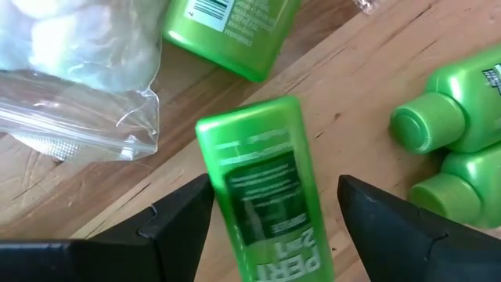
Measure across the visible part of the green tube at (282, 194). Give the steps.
Actual span: about 3.5 cm
Endpoints: (220, 208), (316, 187)
Apparent span = sqrt((316 - 220)^2 + (208 - 187)^2) = 98 px
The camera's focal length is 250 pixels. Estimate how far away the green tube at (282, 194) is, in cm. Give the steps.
Distance = focal length * actual span / apparent span = 250 * 3.5 / 98 = 8.9 cm
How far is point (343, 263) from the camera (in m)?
0.124
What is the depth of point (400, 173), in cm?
12.0
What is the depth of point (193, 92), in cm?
9.7
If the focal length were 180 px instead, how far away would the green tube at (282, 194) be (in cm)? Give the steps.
Distance = focal length * actual span / apparent span = 180 * 3.5 / 98 = 6.4 cm
